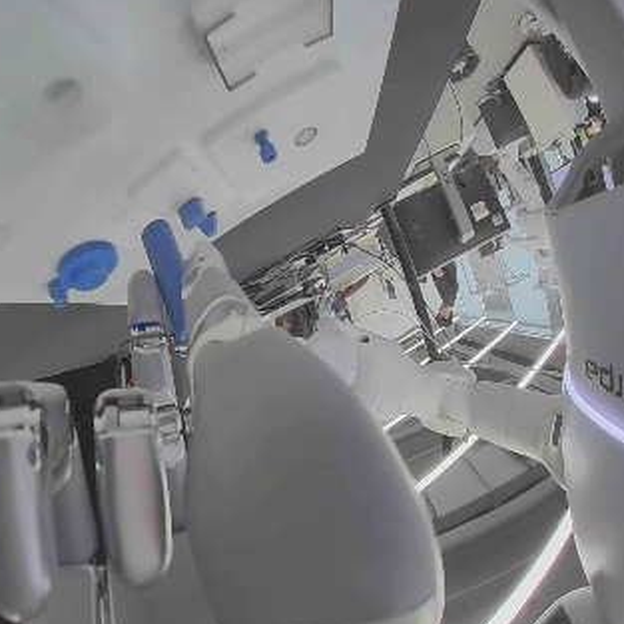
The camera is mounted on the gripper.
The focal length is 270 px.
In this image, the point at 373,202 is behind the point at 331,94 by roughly 39 cm.
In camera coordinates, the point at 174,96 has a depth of 13 cm.
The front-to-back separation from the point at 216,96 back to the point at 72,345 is 20 cm.
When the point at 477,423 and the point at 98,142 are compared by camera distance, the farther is the point at 477,423.
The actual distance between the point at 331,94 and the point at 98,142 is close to 18 cm.
